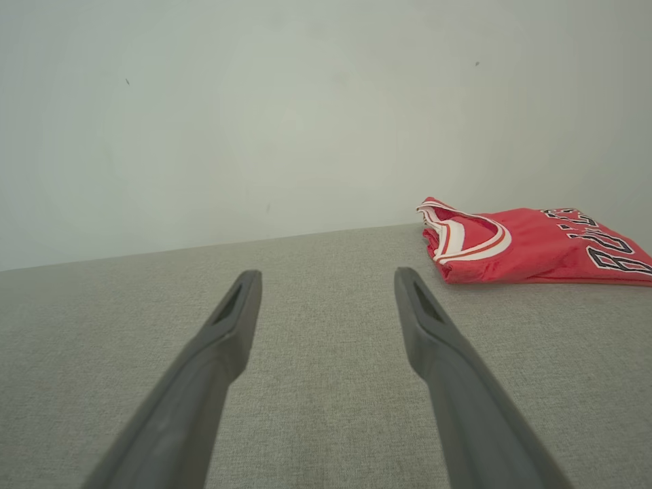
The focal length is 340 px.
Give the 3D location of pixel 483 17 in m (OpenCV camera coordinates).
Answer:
(0.240, -0.346, 0.508)

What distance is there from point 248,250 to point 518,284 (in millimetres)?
322

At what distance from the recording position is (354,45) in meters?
0.53

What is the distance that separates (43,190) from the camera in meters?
0.64

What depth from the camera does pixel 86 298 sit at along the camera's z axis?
376 millimetres

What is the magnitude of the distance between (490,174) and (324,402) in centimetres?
53.8

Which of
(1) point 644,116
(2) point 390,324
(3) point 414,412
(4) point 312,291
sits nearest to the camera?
(3) point 414,412

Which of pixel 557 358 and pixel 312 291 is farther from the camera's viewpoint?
pixel 312 291

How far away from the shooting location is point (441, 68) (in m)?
0.54

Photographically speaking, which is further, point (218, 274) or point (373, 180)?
point (373, 180)

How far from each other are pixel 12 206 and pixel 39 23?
34.0 centimetres

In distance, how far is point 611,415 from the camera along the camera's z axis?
0.18 m

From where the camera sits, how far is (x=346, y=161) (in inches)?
23.55

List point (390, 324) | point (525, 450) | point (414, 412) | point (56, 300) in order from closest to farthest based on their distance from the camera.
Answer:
point (525, 450)
point (414, 412)
point (390, 324)
point (56, 300)

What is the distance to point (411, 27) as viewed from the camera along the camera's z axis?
518mm

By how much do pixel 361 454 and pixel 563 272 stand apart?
0.795ft

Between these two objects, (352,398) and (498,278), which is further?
(498,278)

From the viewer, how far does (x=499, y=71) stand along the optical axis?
0.53 m

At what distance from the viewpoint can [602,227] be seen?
34.7 centimetres

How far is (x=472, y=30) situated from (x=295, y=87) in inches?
11.32

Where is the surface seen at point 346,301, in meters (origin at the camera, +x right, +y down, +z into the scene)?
(0.020, 0.052, 0.301)

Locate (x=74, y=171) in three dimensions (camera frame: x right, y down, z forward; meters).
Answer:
(-0.460, -0.134, 0.627)

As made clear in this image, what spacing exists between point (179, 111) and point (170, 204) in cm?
16.8
